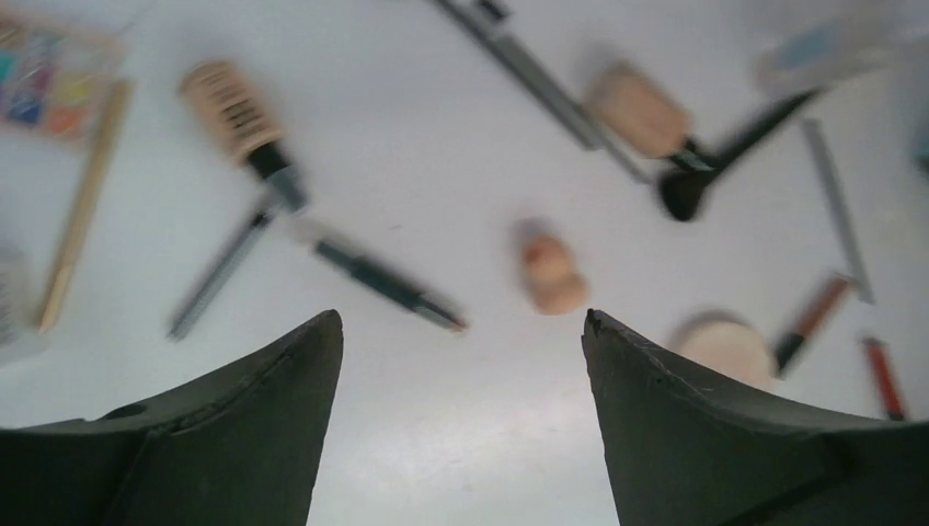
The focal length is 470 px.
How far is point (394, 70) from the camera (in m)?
0.31
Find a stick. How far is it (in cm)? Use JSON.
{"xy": [121, 95], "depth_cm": 28.0}
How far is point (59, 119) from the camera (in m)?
0.27
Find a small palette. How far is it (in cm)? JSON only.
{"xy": [59, 60], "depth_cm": 27.3}
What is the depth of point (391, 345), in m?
0.32
